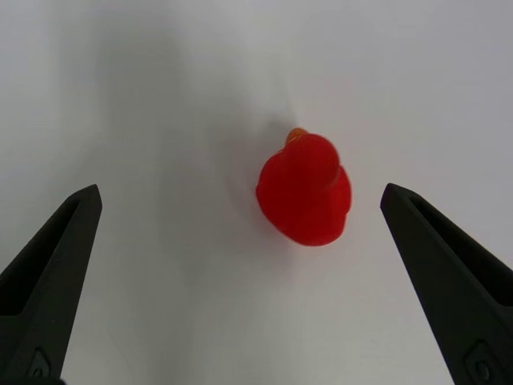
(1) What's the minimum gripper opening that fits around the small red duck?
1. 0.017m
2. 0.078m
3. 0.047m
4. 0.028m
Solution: 3
